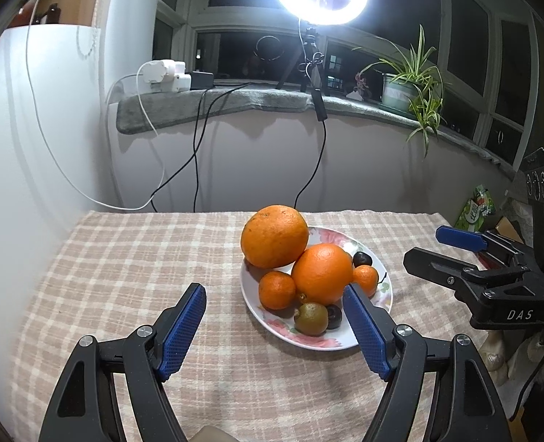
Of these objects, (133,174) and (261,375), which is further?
(133,174)

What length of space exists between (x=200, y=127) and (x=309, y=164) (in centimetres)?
26.2

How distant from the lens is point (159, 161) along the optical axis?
0.46 metres

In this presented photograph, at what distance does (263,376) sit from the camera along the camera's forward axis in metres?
0.17

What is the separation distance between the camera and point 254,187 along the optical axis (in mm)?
534

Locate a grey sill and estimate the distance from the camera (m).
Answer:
[221,102], 0.400 m

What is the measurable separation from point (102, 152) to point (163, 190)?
0.19 meters

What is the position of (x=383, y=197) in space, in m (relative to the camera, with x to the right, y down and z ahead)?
(0.326, -0.072, 0.593)

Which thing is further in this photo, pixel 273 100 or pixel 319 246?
pixel 273 100

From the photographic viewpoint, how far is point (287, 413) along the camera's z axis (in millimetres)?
141

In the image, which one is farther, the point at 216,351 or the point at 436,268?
the point at 216,351

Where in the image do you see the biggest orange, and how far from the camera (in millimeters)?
(274, 236), 213 millimeters

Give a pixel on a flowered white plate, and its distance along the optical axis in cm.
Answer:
(382, 276), 24.7 cm

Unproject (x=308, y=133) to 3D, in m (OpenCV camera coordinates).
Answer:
(0.080, -0.196, 0.466)

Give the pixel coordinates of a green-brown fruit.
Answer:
(310, 318)

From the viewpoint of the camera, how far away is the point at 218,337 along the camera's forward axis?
202mm

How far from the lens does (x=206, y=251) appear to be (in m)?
0.30

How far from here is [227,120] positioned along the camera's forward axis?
0.43 metres

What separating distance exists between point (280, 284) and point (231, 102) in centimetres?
37.1

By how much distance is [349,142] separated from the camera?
1.595 feet

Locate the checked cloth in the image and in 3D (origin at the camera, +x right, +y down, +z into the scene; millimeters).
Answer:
[134, 261], at (-193, 56, 265)

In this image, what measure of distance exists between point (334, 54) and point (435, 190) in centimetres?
89.2
